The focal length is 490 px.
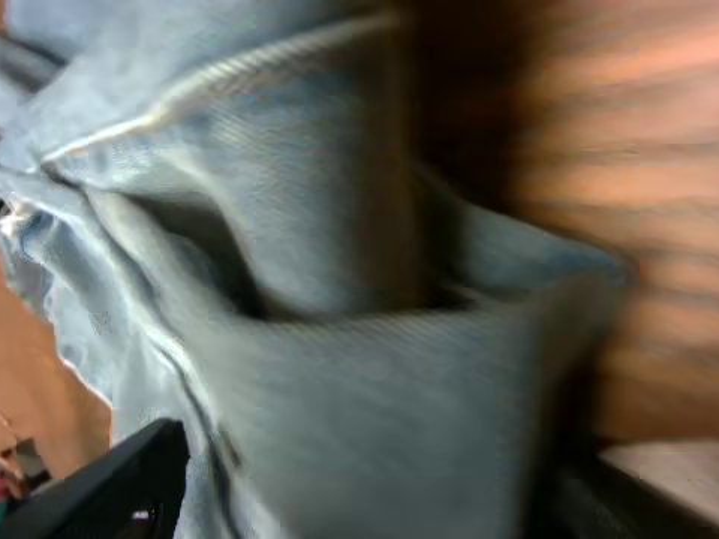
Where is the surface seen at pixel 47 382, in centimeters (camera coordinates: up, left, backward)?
(-12.5, 34.4, -52.3)

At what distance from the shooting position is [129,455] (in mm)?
74

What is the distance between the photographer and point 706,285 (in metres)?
0.07

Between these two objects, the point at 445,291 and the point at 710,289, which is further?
the point at 445,291

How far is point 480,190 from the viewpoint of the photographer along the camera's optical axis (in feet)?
0.30

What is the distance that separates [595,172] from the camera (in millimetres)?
78

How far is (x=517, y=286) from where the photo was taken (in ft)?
0.28

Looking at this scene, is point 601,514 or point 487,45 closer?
point 601,514

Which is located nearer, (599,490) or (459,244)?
(599,490)

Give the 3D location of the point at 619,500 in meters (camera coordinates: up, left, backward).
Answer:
(-0.030, -0.033, -0.063)

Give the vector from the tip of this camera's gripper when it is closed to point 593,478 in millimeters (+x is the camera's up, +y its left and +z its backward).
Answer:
(5, -36, 26)

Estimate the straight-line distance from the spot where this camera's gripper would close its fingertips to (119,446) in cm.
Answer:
4.1

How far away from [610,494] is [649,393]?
0.071 feet

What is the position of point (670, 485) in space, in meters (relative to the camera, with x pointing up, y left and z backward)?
(-0.035, -0.050, -0.079)

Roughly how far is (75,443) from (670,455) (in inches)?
20.64

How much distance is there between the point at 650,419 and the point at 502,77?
0.205 feet

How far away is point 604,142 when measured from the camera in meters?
0.08

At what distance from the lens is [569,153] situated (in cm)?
8.0

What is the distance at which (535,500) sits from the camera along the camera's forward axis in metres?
0.08

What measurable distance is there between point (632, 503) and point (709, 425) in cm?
2.2

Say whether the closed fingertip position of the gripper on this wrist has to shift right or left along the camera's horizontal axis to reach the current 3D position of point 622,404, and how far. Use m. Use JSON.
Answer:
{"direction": "right", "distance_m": 0.047}

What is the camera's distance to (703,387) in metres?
0.07
